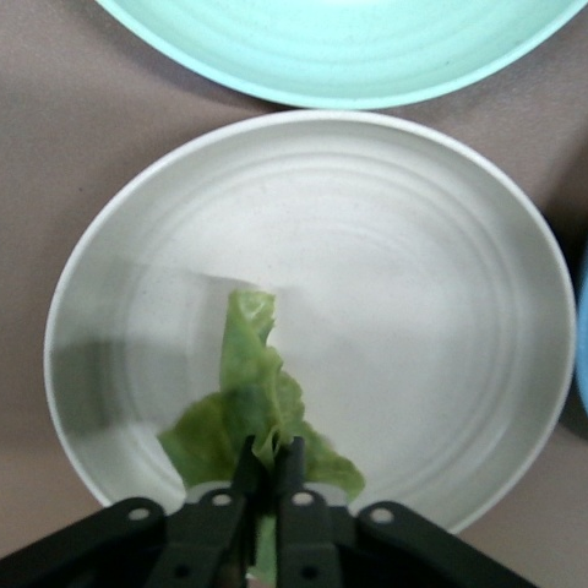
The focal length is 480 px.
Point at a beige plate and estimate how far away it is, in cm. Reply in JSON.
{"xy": [423, 282], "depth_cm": 18.5}
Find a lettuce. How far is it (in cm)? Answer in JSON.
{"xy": [252, 386], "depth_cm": 16.1}
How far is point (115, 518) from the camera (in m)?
0.11
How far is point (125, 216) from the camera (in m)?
0.15
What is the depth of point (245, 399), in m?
0.16
